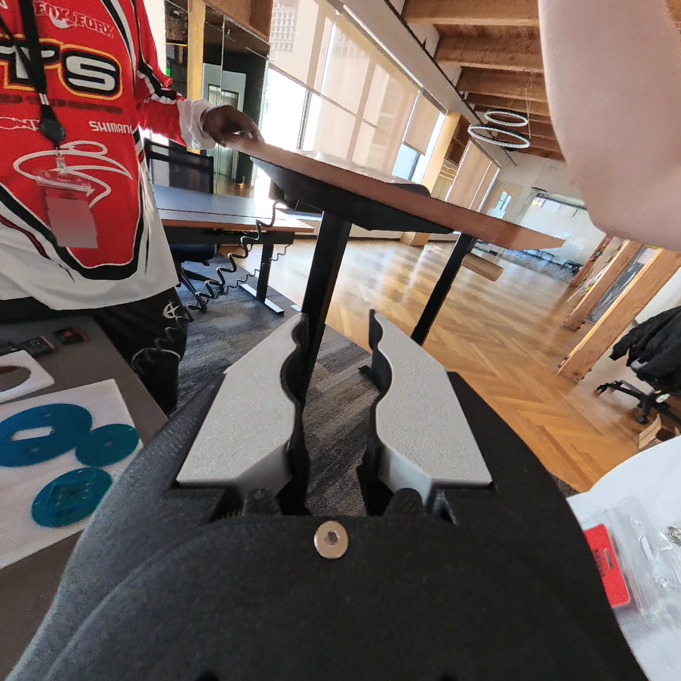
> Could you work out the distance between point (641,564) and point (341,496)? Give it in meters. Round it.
~1.16 m
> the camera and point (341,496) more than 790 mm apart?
Yes.
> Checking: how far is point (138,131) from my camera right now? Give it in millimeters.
It's roughly 604 mm from the lens.
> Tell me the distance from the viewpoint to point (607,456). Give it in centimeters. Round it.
The depth is 202 cm.
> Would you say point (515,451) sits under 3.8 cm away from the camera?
No.
